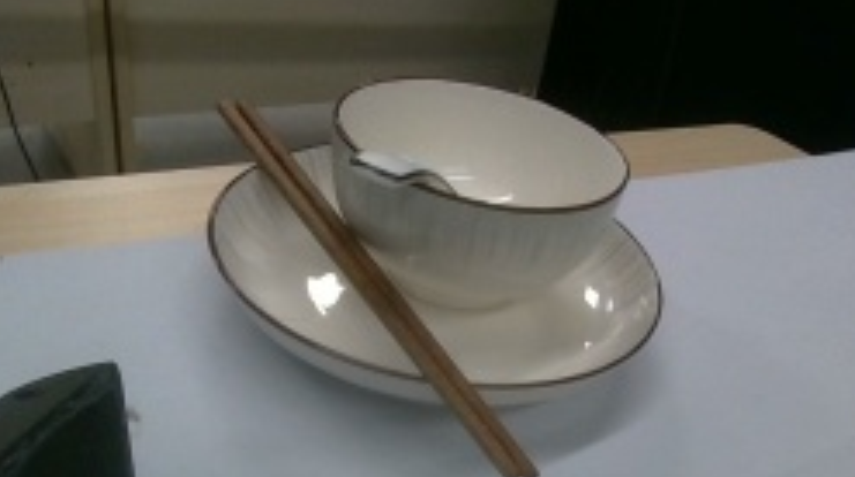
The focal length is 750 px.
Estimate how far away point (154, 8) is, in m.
1.303
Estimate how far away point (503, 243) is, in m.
0.254
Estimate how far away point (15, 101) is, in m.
1.263
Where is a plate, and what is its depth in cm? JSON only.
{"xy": [538, 347], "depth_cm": 29.7}
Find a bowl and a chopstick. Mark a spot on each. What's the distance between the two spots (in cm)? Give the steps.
Bowl: pixel (475, 236), depth ≈ 25.2 cm
Chopstick: pixel (375, 288), depth ≈ 25.5 cm
Offset across the image ≈ 3.8 cm
Depth offset = 25.5 − 25.2 = 0.3 cm
Distance = √(offset across the image² + depth offset²) = √(3.8² + 0.3²) = 3.8 cm
